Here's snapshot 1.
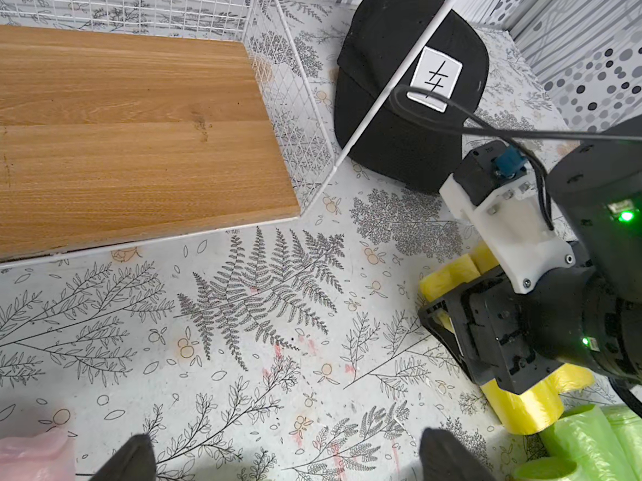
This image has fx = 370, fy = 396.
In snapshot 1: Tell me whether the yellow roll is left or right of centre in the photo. right
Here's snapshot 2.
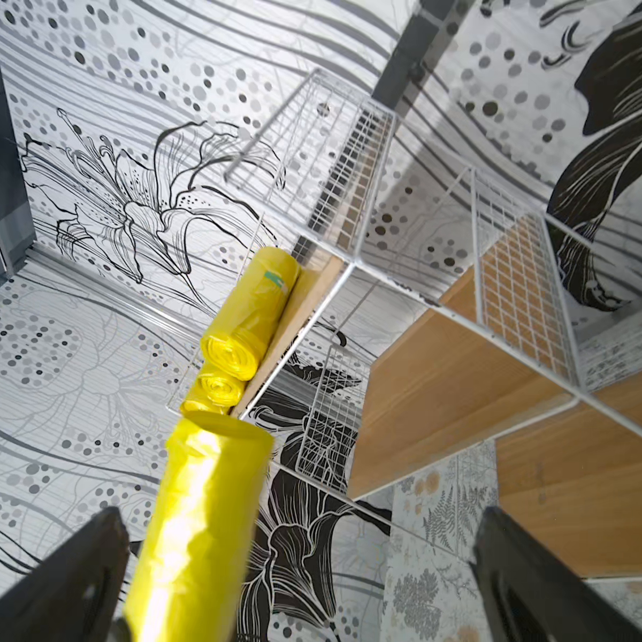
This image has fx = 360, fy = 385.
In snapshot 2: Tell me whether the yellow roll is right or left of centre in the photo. left
